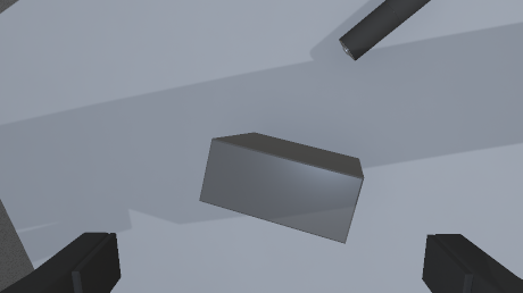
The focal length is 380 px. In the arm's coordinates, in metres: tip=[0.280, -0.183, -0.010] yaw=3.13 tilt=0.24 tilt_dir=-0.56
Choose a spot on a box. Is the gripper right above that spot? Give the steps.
Box: pixel (283, 183)
Spot straight below the gripper: (296, 210)
Gap right in the image ≈ -0.007 m
Gap up in the image ≈ 0.014 m
Image right, in the arm's axes = (cos(yaw), sin(yaw)) = (cos(3.13), sin(3.13)) = (-1.000, 0.012)
Image up, in the arm's axes = (-sin(yaw), cos(yaw)) = (-0.012, -1.000)
Move = gap right × image right + gap up × image up = -0.007 × (-1.000, 0.012) + 0.014 × (-0.012, -1.000) = (0.007, -0.014) m
New position = tip + move = (0.280, -0.183) + (0.007, -0.014) = (0.287, -0.197) m
Length of the move = √(0.007² + (-0.014)²) = 0.016 m
Lined up (within 0.02 m)? 0.016 < 0.02, so yes
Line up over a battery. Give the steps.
Battery: pixel (391, 14)
Spot straight below the gripper: (296, 210)
Gap right in the image ≈ 0.048 m
Gap up in the image ≈ 0.111 m
Image right, in the arm's axes = (cos(yaw), sin(yaw)) = (cos(3.13), sin(3.13)) = (-1.000, 0.012)
Image up, in the arm's axes = (-sin(yaw), cos(yaw)) = (-0.012, -1.000)
Move = gap right × image right + gap up × image up = 0.048 × (-1.000, 0.012) + 0.111 × (-0.012, -1.000) = (-0.049, -0.110) m
New position = tip + move = (0.280, -0.183) + (-0.049, -0.110) = (0.231, -0.293) m
Length of the move = √((-0.049)² + (-0.110)²) = 0.120 m
Lined up before moving (within 0.02 m)? 0.120 ≥ 0.02, so no
